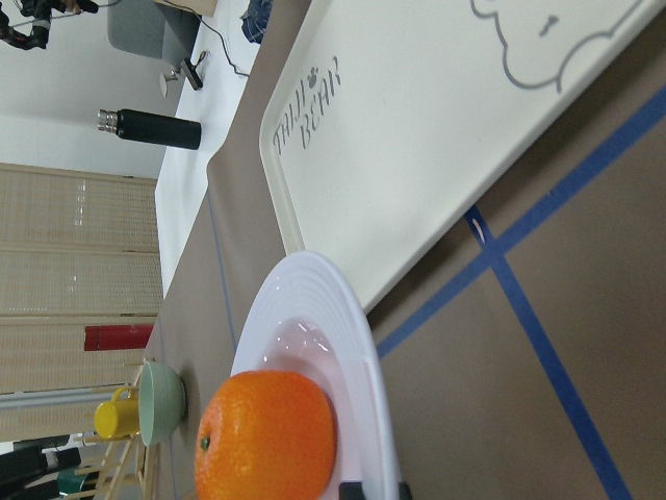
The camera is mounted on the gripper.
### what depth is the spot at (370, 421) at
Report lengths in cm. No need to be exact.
About 13 centimeters.

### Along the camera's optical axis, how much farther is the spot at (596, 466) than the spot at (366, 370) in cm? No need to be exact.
6 centimeters behind.

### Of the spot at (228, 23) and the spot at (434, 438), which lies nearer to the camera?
The spot at (434, 438) is closer to the camera.

